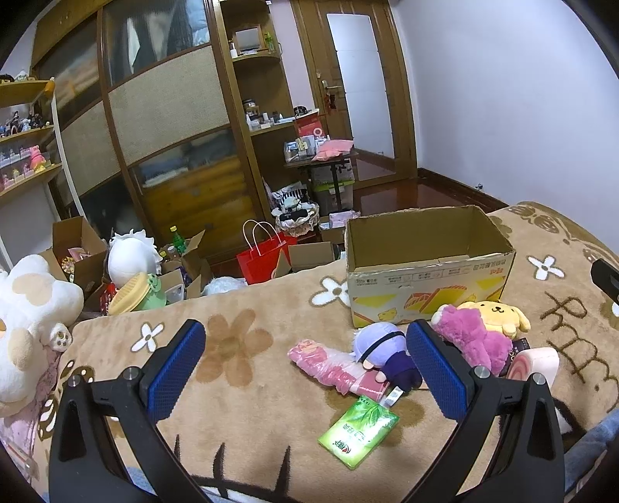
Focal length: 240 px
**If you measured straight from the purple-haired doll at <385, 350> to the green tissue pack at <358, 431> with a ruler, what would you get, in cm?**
about 10.4 centimeters

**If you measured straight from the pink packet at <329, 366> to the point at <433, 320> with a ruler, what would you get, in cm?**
about 13.5 centimeters

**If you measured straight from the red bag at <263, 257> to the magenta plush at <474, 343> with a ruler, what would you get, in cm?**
about 76.6 centimeters

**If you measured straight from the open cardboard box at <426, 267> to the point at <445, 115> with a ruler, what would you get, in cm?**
about 192.6 centimeters

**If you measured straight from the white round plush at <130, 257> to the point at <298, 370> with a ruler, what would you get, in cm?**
about 76.5 centimeters

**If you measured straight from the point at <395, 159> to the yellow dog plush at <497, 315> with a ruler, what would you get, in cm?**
about 209.7 centimeters

